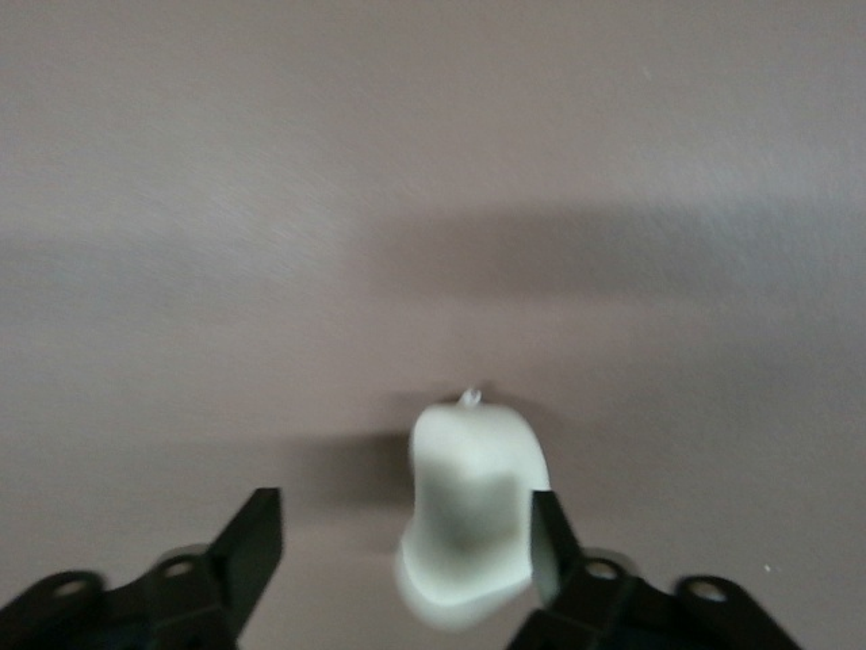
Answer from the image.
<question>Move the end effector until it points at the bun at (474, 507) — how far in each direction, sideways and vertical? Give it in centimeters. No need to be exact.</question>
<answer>2 cm right and 1 cm up, then it's aligned.</answer>
